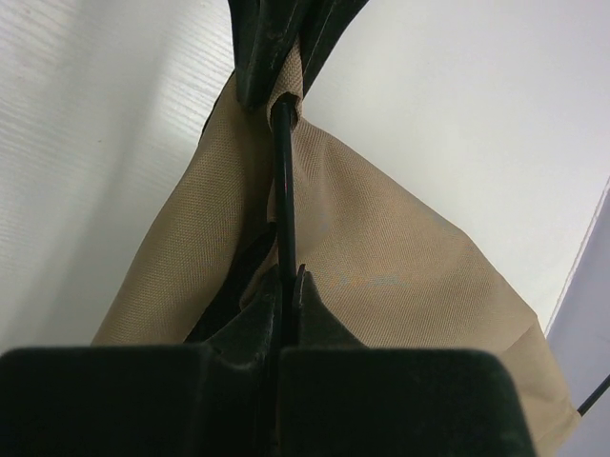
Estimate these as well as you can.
[INFO] the spot at <318, 184>/the spot at <344, 73> closer to camera: The spot at <318, 184>.
[INFO] the spot at <170, 240> z-depth: 141 mm.
[INFO] distance from camera to the spot at <419, 116>: 371 mm.
[INFO] the spot at <132, 200> depth (from camera): 272 mm.
[INFO] the spot at <396, 57> depth: 347 mm.
[INFO] range to the spot at <43, 261>: 255 mm.
